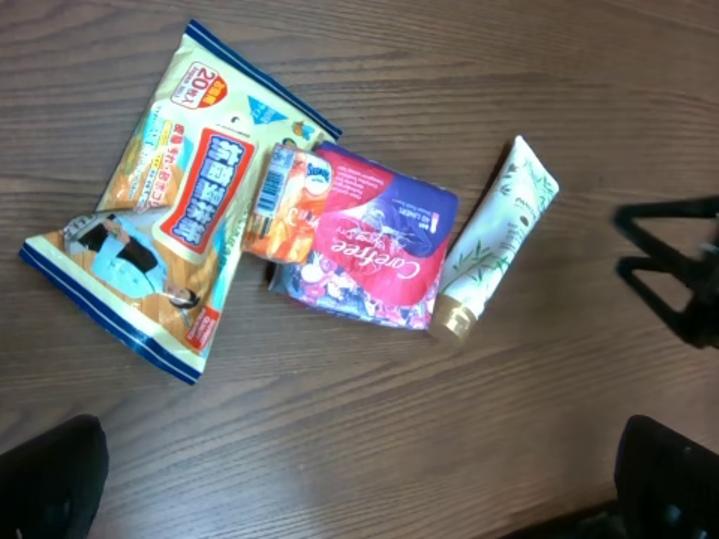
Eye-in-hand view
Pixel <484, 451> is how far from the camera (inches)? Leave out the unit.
19.6
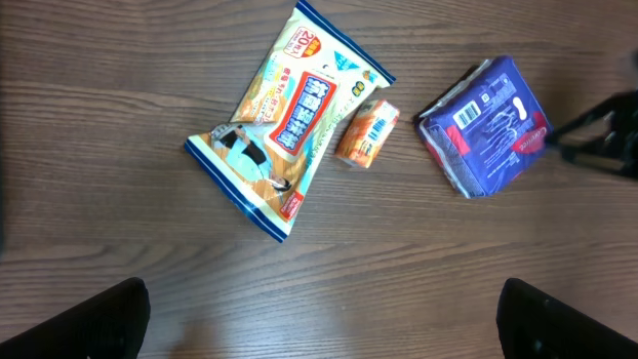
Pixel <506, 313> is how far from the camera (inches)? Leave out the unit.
3.3
